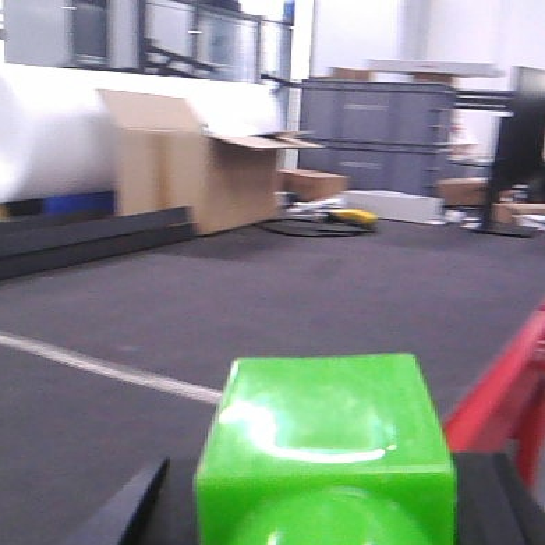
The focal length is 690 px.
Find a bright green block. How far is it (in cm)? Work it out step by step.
Pixel: (325, 474)
Edges: (198, 513), (453, 511)
Size in pixels = sqrt((453 - 198)^2 + (513 - 511)^2) = 255 px
True size ≈ 3.4 cm
Distance = focal length * true size / size in pixels = 690 * 3.4 / 255 = 9.2 cm
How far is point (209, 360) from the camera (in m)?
0.940
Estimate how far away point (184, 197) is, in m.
1.701
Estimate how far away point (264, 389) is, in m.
0.109
